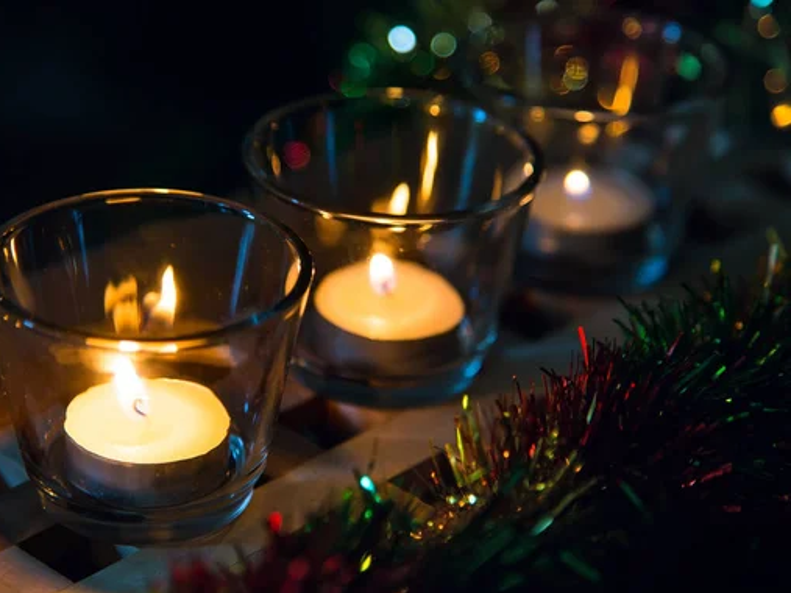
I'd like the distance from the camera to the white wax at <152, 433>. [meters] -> I'd say 0.392 m.
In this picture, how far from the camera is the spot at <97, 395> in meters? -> The spot at <97, 395> sits about 0.394 m away.
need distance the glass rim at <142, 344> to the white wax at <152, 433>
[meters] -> 0.043 m or so.
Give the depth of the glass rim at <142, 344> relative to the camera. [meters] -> Somewhere near 0.355 m.
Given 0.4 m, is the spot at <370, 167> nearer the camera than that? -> No
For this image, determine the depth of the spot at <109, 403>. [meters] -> Approximately 0.396 m.
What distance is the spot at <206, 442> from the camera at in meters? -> About 0.391 m.
